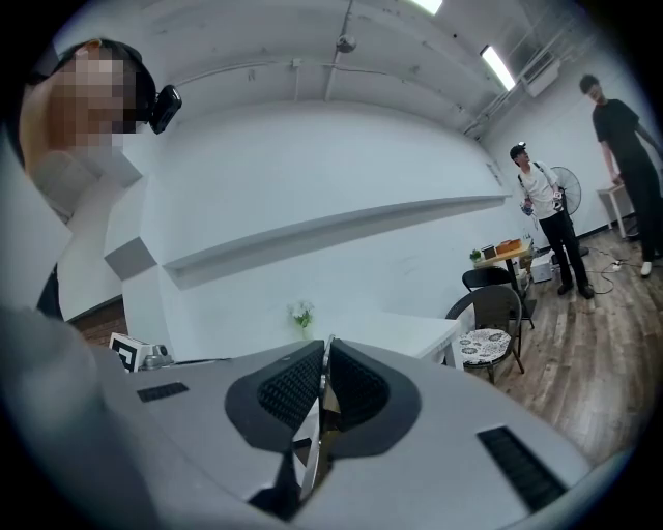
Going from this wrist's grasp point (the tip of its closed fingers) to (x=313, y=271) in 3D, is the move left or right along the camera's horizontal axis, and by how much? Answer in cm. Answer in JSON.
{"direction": "left", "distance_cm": 11.6}

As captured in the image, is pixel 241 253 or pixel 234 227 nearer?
pixel 234 227

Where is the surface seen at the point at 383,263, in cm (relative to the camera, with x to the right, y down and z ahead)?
(39.8, 0.3, 116.0)

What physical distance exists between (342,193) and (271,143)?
28.92 inches

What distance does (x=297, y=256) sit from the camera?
103.8cm

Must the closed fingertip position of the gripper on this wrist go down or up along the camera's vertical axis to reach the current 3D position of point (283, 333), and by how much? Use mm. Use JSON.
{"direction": "down", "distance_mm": 390}

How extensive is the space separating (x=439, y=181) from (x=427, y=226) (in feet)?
1.83

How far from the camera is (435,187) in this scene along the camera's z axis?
4.300 feet

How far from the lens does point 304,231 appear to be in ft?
3.54

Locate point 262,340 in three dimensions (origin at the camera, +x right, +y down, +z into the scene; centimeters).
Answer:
(-43.0, 48.0, 86.9)

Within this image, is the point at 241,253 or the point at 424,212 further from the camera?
the point at 424,212

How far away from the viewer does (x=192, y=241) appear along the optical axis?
0.76 meters

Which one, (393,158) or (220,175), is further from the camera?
(393,158)

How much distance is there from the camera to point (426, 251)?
1284 millimetres

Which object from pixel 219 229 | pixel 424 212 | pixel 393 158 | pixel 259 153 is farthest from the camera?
pixel 424 212

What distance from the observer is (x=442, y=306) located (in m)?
1.20

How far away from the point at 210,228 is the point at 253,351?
803 mm

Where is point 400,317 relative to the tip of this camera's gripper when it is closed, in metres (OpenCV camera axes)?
(0.406, 0.263, 0.733)

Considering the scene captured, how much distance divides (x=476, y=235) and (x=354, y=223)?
168.0cm

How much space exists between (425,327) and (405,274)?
0.65 metres

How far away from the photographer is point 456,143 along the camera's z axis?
1885 millimetres

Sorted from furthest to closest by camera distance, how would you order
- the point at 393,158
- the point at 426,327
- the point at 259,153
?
the point at 393,158 → the point at 259,153 → the point at 426,327

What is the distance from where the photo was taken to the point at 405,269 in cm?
119.1

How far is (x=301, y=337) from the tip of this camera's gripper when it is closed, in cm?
93.7

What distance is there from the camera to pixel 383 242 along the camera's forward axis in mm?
1203

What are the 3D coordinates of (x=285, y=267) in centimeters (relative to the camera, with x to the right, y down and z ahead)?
(-30.5, 3.0, 100.3)

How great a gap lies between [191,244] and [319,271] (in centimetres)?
83.5
